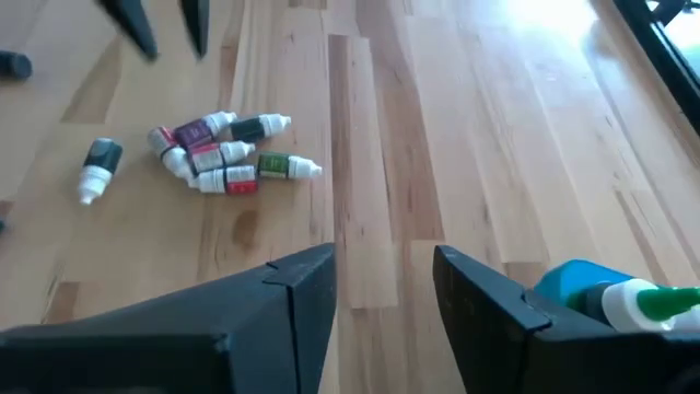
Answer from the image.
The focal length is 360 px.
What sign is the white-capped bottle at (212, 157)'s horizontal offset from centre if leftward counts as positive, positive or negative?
Positive.

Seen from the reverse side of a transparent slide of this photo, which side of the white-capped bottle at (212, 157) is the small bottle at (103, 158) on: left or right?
Right.

